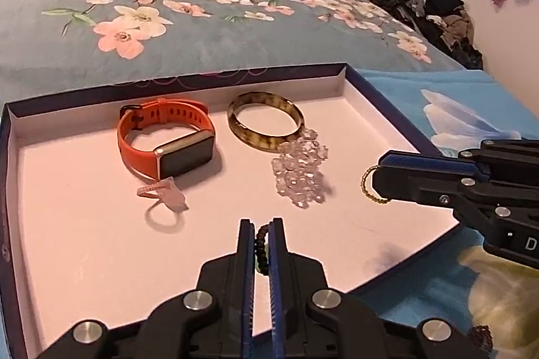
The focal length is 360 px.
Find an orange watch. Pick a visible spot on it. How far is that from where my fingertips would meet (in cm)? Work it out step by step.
Where the fingertips would meet: at (258, 232), depth ≈ 13.1 cm
Orange watch: at (184, 154), depth ≈ 21.5 cm
Forward = object depth − fingertip depth = 21.5 − 13.1 = 8.4 cm
Right of the fingertips ≈ -4.5 cm
Down from the fingertips ≈ -2.6 cm
Total distance = √(forward² + right² + down²) = √(8.4² + (-4.5)² + (-2.6)²) = 9.9 cm
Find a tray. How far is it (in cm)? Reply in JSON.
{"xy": [81, 248], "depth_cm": 17.0}
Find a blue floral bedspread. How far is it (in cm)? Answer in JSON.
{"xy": [8, 26], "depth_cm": 38.7}
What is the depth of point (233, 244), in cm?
19.7
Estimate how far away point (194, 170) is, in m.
0.231
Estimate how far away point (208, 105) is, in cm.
27.5
